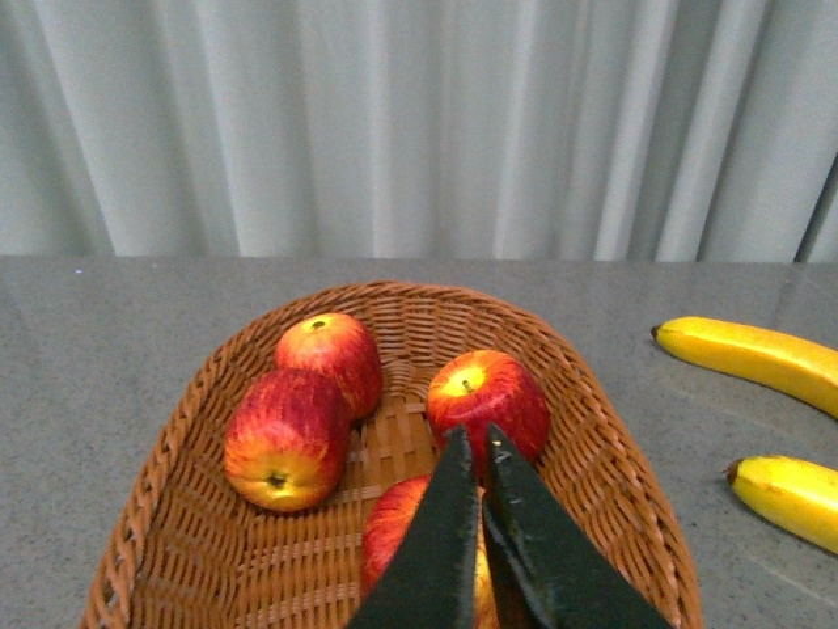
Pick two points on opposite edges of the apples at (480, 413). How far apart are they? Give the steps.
Physical size ≈ 6.5 cm
Edges: (433, 432), (541, 390)
Size in pixels = √((541 - 433)² + (432 - 390)²) = 116 px
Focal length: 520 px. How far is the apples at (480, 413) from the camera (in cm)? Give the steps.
Distance = focal length · physical size / size in pixels = 520 · 6.5 / 116 = 29.1 cm
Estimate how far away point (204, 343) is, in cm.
46.0
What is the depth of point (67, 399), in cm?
39.5
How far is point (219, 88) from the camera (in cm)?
52.7
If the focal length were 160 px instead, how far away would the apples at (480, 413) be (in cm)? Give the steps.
Distance = focal length · physical size / size in pixels = 160 · 6.5 / 116 = 9.0 cm
